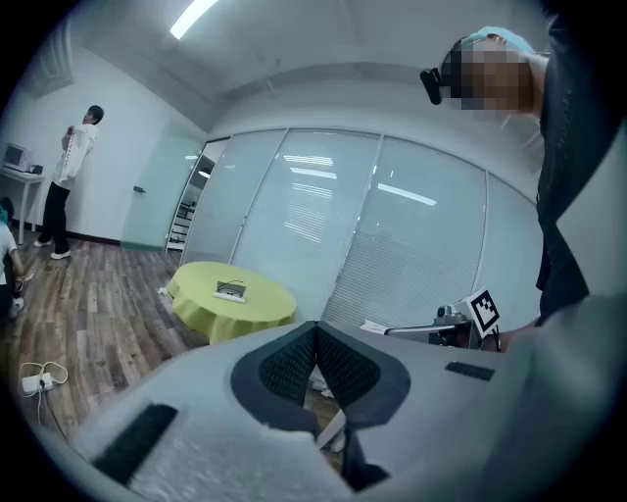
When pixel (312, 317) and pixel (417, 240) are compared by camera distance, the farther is pixel (312, 317).
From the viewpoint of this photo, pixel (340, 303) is 109.3 centimetres away.
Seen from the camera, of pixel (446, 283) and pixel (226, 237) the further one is pixel (226, 237).
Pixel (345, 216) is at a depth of 117.2 centimetres.
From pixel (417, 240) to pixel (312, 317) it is 102.1 centimetres.
